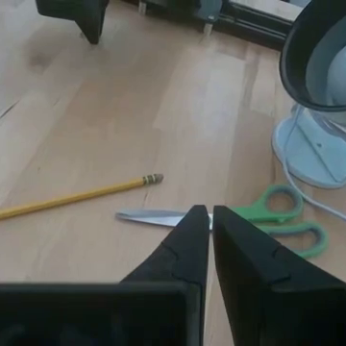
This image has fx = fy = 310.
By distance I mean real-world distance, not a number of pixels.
Please compute the straight-line distance between the spot at (173, 158) and the spot at (97, 237).
11.3cm.
So how far away from us is the spot at (53, 141) in this picture?
30.6cm.
Calculate the distance from the spot at (337, 32) to the spot at (23, 166).
30.9cm.
distance camera the spot at (146, 168)
30.9cm.
Report the depth value at the spot at (23, 166).
28.4cm.
delta depth the spot at (97, 237) vs the spot at (288, 308)?
21.0cm.
Estimate how far from the lens the spot at (337, 32) is.
27.7cm.
